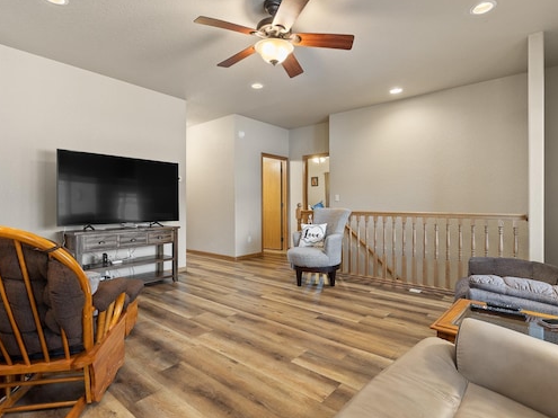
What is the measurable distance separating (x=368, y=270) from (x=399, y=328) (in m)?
2.10

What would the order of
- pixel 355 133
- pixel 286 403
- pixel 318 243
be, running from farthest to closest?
pixel 355 133
pixel 318 243
pixel 286 403

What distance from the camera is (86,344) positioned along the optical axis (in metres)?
1.43

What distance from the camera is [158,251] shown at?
4.17 meters

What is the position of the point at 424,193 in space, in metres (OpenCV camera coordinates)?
(2.18, -0.23, 4.43)

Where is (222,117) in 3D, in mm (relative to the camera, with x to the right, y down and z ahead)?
(-1051, -1707, 5570)

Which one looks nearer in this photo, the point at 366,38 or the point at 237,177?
the point at 366,38

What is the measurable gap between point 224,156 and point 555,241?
495 cm

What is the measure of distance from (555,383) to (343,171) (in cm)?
452

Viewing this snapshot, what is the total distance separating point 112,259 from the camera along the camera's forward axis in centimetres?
370

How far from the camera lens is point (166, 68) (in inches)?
138

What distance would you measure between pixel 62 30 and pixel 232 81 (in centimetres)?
180

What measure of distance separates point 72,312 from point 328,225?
322 cm

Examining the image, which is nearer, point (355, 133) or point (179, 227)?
point (179, 227)

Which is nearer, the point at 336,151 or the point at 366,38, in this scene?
the point at 366,38

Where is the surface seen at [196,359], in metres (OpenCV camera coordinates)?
(-0.56, 1.03, 2.02)

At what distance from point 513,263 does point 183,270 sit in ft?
13.1

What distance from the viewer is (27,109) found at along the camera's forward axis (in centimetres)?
318

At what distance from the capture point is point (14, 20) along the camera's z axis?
2.59 meters

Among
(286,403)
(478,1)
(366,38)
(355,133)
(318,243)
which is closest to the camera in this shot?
(286,403)

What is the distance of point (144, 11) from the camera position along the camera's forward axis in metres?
2.47

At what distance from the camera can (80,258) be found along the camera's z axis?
3.14 m

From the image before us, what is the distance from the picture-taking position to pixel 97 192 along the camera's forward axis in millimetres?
3394
